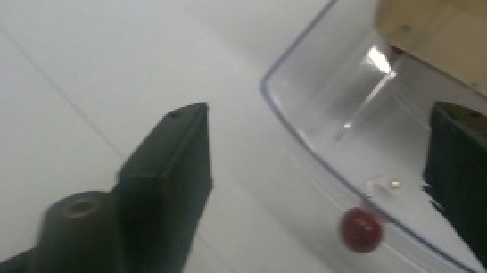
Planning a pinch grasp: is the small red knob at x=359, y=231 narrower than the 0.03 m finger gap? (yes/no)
yes

